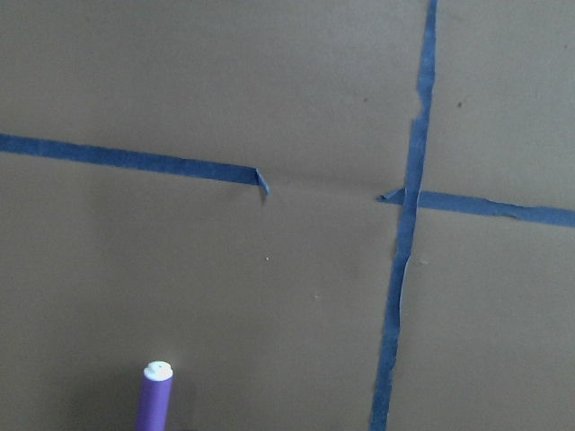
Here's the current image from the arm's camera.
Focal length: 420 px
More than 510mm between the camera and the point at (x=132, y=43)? No
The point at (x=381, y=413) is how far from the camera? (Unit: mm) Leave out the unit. 243
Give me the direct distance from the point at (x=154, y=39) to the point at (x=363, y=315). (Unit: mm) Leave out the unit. 197
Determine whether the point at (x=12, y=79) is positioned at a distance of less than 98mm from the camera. No
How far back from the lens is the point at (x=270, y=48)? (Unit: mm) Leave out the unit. 237
